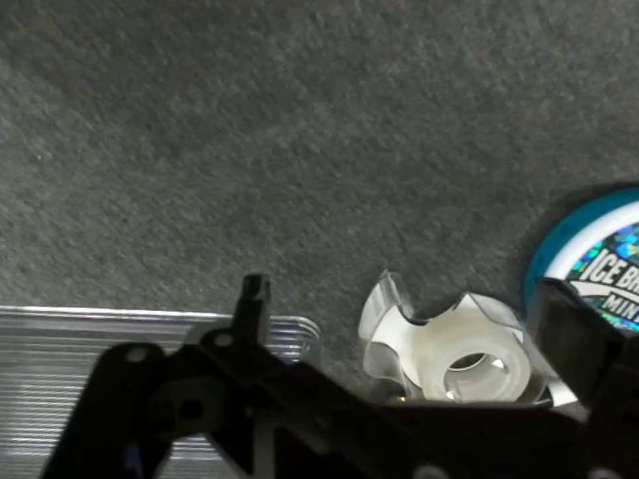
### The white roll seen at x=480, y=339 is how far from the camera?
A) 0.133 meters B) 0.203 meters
B

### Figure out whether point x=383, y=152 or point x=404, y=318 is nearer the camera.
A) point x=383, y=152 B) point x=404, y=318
A

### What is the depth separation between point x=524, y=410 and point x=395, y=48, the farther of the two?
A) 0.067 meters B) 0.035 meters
A

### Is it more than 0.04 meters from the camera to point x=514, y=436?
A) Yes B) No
A

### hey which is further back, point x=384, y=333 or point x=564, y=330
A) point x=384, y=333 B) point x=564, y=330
A

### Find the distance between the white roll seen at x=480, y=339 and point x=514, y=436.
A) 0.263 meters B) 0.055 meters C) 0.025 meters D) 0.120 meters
D

